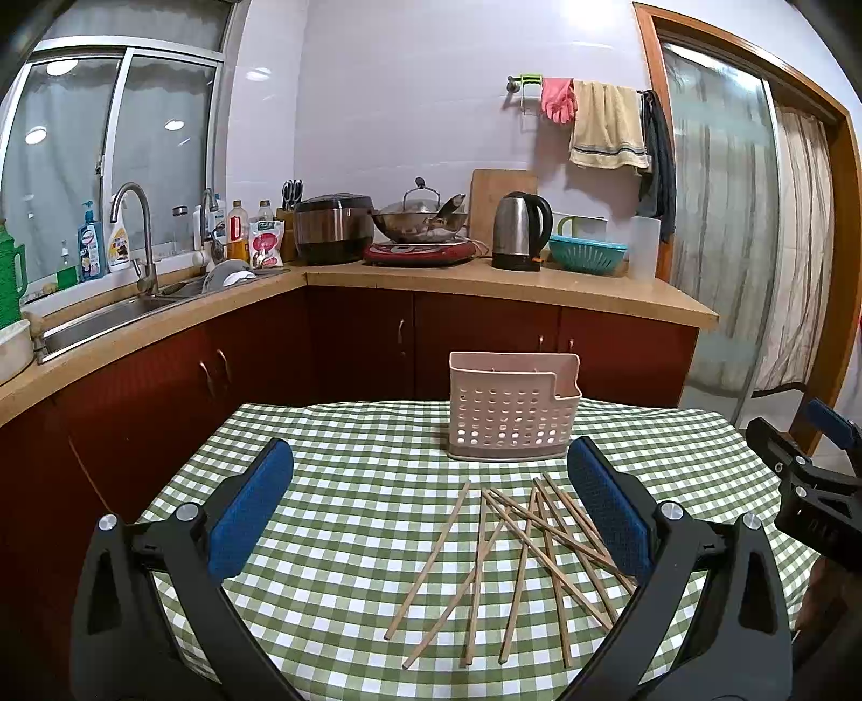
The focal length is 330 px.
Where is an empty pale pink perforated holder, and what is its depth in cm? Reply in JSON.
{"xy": [511, 414], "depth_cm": 42.7}
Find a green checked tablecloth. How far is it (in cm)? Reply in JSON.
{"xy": [350, 485], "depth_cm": 40.8}
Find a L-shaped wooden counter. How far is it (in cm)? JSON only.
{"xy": [485, 281], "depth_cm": 76.1}
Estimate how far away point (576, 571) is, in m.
0.271
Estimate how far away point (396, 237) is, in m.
1.009
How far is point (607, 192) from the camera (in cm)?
103.5
